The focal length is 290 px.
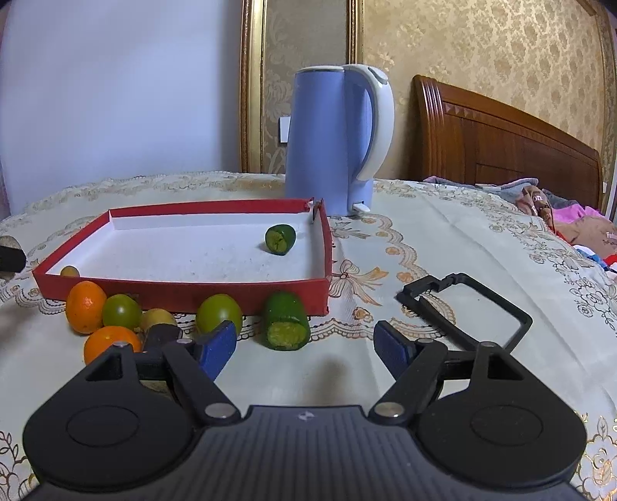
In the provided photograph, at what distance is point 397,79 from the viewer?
90.7 cm

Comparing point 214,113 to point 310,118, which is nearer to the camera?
point 310,118

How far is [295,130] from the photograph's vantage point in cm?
41.1

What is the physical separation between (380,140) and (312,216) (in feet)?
0.449

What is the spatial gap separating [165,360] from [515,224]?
595 millimetres

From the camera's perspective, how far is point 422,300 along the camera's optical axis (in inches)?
9.27

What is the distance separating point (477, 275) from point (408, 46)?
1.031 meters

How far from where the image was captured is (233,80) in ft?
2.826

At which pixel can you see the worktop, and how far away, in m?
(444, 246), 0.350 m

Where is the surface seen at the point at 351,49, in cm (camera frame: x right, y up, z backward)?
(15.7, 70.8, -78.8)

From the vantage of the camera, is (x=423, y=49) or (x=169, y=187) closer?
(x=169, y=187)

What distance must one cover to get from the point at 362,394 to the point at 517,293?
0.221m

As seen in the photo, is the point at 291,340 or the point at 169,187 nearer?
the point at 291,340

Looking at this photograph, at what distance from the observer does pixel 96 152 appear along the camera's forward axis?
0.861 m

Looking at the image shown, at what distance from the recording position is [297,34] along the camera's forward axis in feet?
2.454

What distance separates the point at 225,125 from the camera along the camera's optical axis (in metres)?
0.934

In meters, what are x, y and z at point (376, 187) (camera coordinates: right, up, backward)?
(0.154, 0.151, -0.598)

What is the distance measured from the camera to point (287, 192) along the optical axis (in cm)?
46.8
